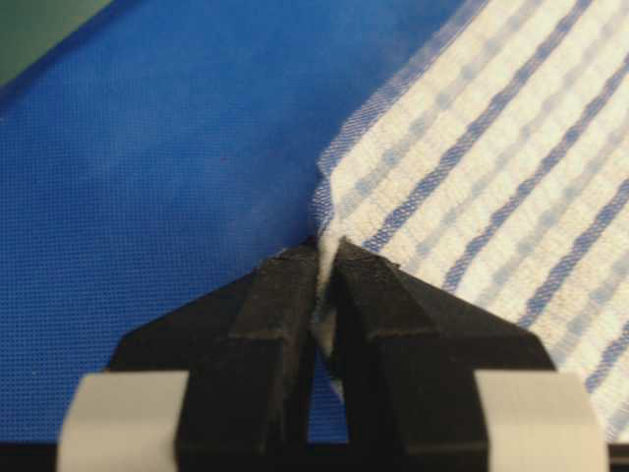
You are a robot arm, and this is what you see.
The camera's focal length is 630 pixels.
<question>Does the point at (86, 349) appear deeper in the image than the point at (31, 55)? Reply YES or NO.</question>
<answer>NO</answer>
<question>From this vantage point, how far off is the point at (190, 275) in centimetres? No need to be exact. Just the number.</question>
<answer>19</answer>
<question>Checking: how far is the point at (210, 265) from my camera right now in centimetres? No need to be exact. Just the number.</question>
<answer>19</answer>
<question>How far does the point at (291, 120) lie from the point of view of this shot in centimetres? No need to be exact. Just the number.</question>
<answer>20</answer>
<question>At what distance from the camera does the point at (42, 191) appear in centimetres? No need to be exact. Just the number.</question>
<answer>19</answer>
<question>Compute the depth of the point at (229, 175) in camera coordinates. Answer in centimetres. No need to be exact. Just the number.</question>
<answer>20</answer>
